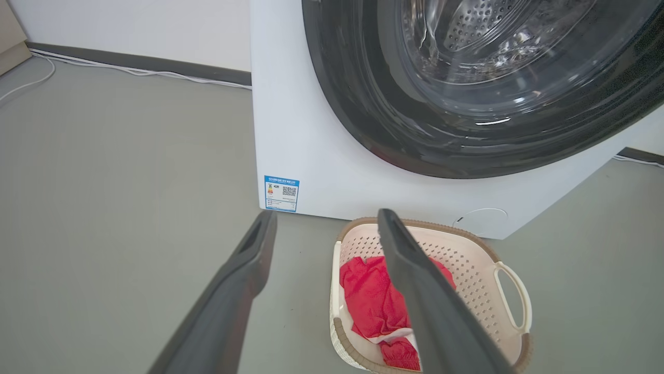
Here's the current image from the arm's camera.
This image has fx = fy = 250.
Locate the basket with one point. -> (467,259)
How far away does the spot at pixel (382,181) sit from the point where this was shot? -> around 51.5cm
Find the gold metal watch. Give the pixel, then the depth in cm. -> No gold metal watch in view, so I can't say.
